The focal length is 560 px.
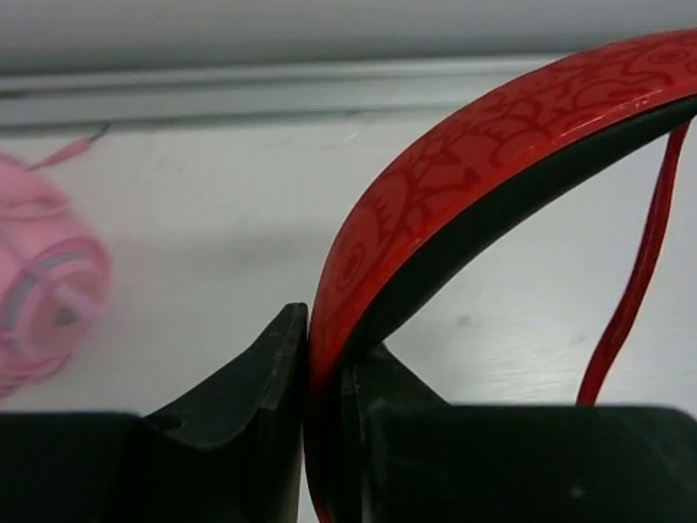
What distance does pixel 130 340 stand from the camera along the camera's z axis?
0.390 meters

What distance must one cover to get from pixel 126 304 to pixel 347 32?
271mm

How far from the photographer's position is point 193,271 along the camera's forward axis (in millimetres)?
403

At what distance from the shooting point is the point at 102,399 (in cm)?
38.2

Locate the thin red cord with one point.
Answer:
[638, 264]

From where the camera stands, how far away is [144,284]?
0.397 m

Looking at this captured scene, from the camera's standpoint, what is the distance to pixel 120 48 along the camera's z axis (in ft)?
1.427

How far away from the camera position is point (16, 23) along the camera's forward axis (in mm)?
399

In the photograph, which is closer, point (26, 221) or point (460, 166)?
point (460, 166)

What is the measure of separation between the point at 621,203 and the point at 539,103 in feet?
1.329

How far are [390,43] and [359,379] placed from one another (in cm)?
42.2

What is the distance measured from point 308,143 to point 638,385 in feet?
1.024

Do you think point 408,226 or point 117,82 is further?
point 117,82

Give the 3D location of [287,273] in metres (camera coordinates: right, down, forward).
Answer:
(-0.046, 0.008, 0.410)

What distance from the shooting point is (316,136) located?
432 millimetres

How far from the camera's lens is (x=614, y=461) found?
31 millimetres

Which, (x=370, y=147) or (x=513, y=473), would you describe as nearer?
(x=513, y=473)

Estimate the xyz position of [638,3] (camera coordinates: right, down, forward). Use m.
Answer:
(0.234, -0.208, 0.444)
